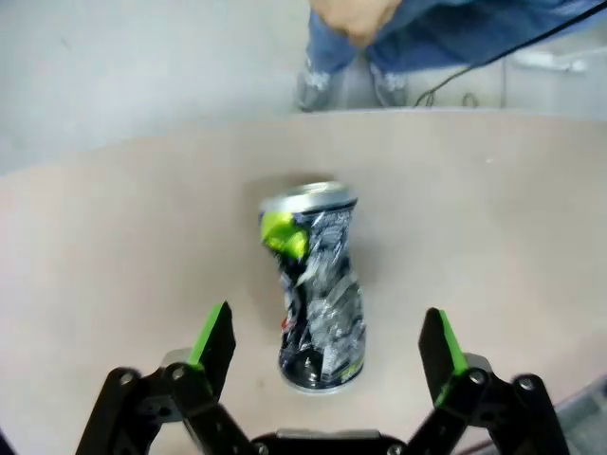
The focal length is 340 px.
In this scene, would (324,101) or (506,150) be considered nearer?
(506,150)

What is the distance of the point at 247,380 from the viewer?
0.735 feet

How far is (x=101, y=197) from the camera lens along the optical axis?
189mm

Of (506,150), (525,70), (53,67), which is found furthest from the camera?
(525,70)

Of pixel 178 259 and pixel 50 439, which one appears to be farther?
pixel 50 439

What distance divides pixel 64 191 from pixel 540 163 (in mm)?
333

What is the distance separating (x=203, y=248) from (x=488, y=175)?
0.630 ft

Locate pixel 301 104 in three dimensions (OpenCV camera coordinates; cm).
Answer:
(-0.7, -38.3, 98.4)

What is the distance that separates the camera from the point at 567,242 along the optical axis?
8.96 inches

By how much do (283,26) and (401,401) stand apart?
1.027m

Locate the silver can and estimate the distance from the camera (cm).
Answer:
(319, 283), 16.7 cm

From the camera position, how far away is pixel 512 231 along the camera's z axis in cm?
21.9

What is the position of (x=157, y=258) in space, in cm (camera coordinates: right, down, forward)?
(-9.0, 1.6, 20.0)

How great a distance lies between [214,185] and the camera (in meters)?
0.195

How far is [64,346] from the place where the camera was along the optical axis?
0.680 feet

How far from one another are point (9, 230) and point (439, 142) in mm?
307

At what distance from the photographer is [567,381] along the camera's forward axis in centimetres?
27.0

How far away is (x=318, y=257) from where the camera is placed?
16.3 centimetres
